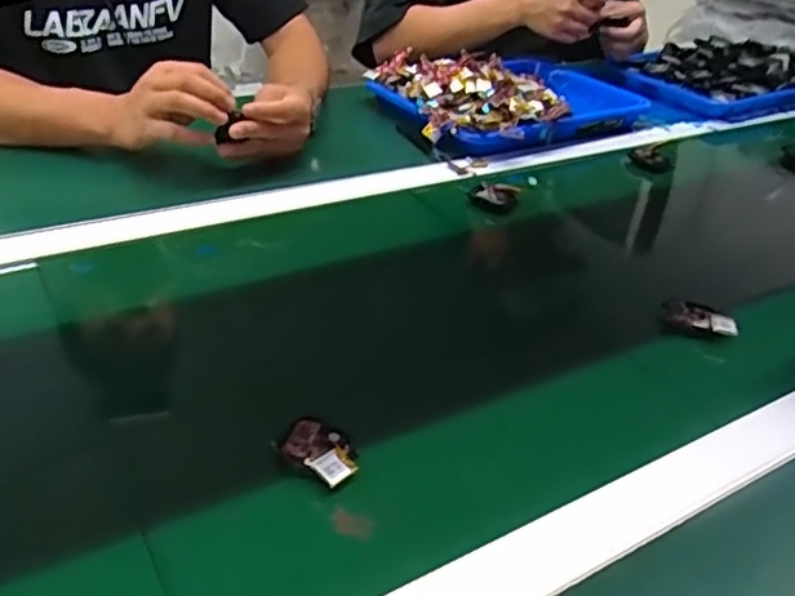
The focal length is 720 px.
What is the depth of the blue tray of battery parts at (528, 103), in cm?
97.0
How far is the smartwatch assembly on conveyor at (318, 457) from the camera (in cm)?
43.7
